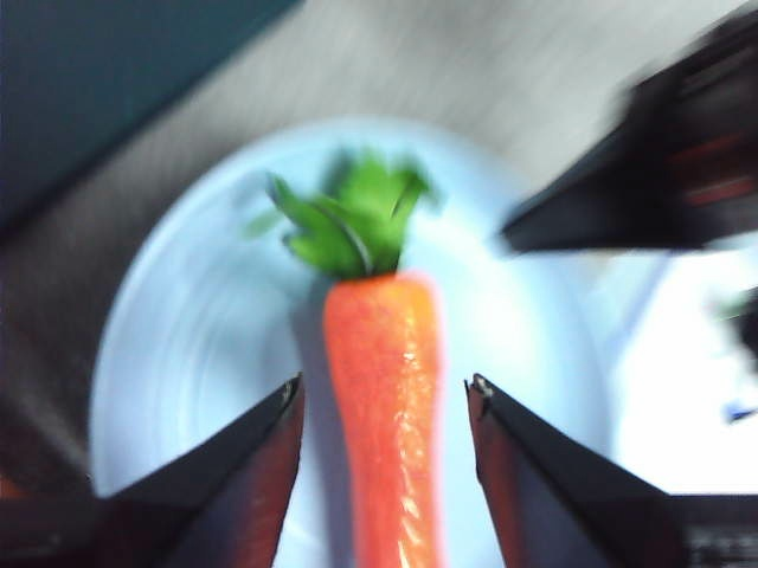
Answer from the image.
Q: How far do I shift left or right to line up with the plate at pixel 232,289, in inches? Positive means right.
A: -2.7
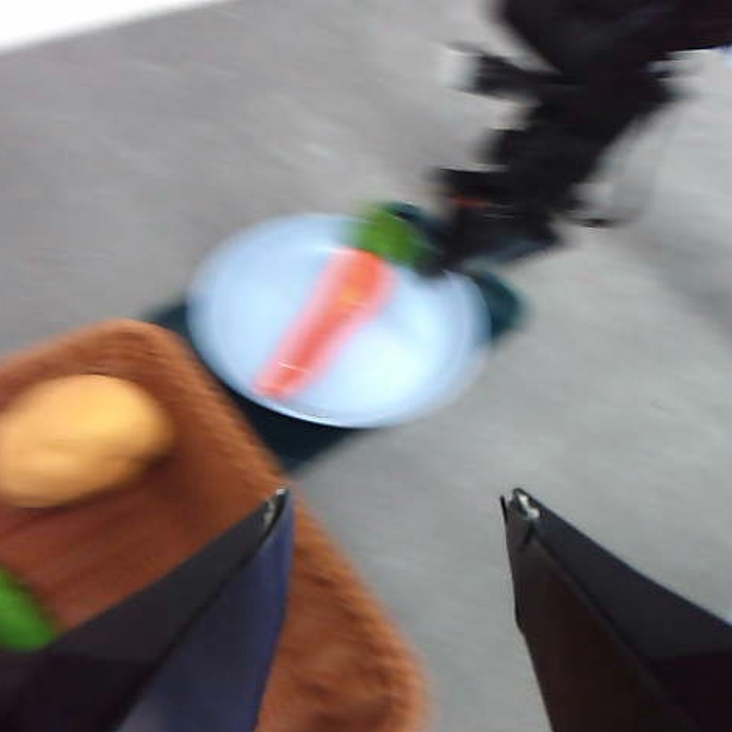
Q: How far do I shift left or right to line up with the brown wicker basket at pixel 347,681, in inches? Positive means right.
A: -1.1
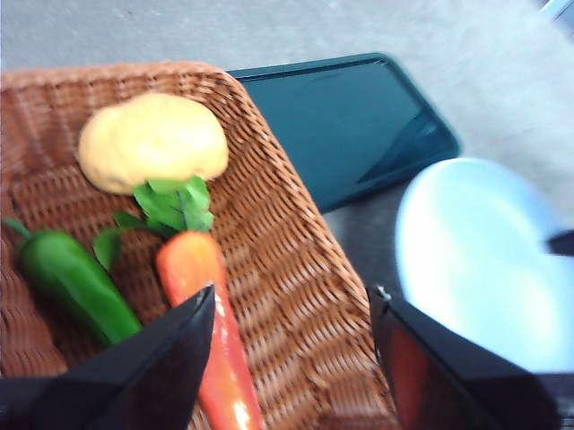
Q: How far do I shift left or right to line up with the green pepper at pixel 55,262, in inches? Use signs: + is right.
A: -5.0
